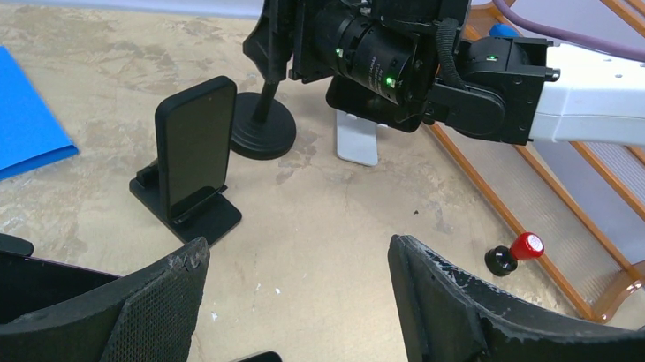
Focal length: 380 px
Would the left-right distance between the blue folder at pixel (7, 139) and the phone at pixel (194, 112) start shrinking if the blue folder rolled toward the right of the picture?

yes

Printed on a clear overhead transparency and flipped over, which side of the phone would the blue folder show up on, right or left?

right

